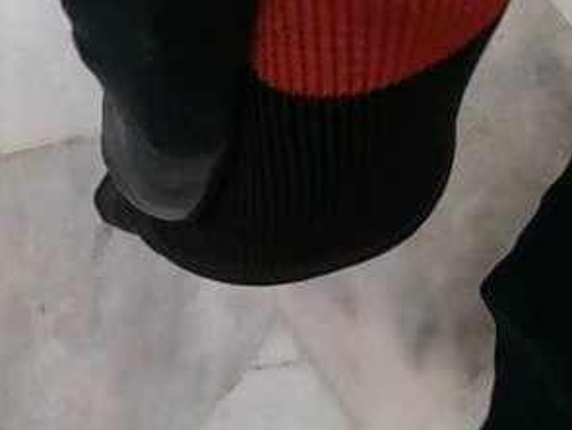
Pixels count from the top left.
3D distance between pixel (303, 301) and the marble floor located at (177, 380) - 13.5 cm
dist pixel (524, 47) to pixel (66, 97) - 37.6 cm
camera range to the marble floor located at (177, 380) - 68.9 cm
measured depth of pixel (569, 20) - 64.7 cm
